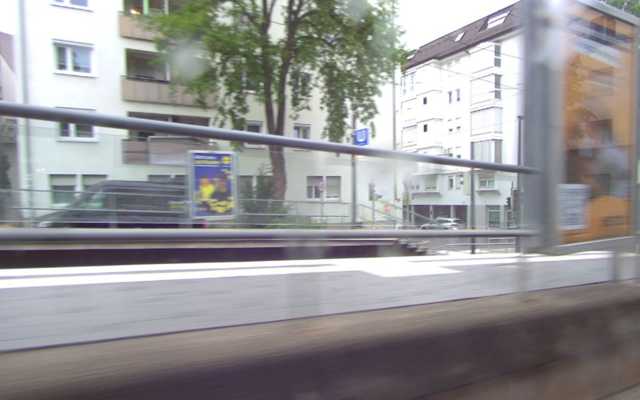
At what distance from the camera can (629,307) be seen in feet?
11.3

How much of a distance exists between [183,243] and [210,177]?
2791 millimetres

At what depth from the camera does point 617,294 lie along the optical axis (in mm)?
3354

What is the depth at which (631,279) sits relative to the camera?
384cm

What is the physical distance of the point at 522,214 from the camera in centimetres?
315

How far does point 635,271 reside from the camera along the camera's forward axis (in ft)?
13.2

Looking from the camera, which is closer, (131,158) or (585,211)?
(585,211)

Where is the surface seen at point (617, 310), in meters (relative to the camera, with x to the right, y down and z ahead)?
(2.30, 0.83, 3.37)

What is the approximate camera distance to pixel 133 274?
3148 millimetres

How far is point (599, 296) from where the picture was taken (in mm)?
3234

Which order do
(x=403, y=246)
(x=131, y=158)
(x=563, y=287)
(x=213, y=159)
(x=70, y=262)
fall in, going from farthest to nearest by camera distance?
(x=131, y=158)
(x=403, y=246)
(x=213, y=159)
(x=70, y=262)
(x=563, y=287)

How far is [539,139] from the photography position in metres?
3.13

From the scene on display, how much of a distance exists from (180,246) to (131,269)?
7.49 meters

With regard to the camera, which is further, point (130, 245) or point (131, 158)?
point (131, 158)

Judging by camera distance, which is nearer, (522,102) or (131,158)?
(522,102)

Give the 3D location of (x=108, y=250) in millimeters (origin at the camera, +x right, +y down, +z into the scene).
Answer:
(-4911, 1122, 9644)

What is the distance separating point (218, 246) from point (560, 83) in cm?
914

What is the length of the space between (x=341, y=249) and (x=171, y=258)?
5087mm

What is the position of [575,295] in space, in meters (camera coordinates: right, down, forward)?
(1.82, 0.66, 3.10)

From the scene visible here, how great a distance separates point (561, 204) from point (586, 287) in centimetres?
75

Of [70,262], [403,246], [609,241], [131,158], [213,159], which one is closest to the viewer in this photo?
[609,241]

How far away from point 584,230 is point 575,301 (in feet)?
2.30

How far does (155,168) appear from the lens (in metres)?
20.0
